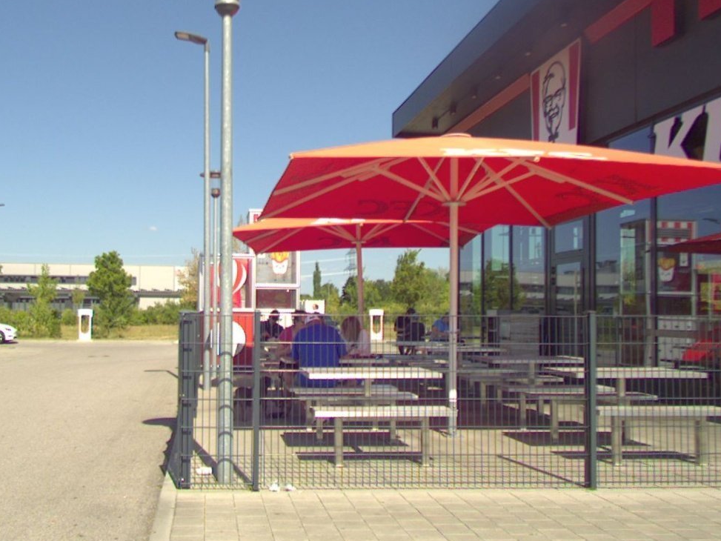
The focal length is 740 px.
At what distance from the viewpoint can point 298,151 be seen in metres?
5.91

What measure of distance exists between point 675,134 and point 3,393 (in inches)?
464

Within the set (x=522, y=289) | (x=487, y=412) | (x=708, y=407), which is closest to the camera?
(x=487, y=412)

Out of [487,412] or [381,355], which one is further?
[487,412]

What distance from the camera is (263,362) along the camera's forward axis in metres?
5.30

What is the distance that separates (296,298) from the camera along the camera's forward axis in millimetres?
17964

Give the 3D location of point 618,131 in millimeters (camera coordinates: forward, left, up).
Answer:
(12869, -4023, 2154)

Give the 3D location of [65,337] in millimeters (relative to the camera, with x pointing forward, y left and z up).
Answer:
(43029, 18052, -4001)

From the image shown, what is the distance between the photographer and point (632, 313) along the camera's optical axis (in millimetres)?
21091

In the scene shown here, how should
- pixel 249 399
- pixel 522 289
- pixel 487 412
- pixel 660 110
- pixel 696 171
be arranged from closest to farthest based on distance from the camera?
pixel 696 171 → pixel 249 399 → pixel 487 412 → pixel 660 110 → pixel 522 289

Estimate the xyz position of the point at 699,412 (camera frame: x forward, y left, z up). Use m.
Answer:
(10.53, -4.28, -1.79)

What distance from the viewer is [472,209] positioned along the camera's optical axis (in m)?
10.00

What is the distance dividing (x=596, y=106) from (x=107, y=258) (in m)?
39.1

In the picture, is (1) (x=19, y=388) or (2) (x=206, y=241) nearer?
(2) (x=206, y=241)

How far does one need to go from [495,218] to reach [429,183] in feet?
4.87

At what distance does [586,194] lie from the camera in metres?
8.93

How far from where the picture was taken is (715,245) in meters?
15.3

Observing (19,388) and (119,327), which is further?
(119,327)

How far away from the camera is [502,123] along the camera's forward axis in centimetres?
1725

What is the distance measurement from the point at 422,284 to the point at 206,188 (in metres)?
40.9

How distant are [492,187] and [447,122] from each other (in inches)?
415

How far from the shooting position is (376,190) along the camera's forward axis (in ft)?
30.3

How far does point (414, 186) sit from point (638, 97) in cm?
479
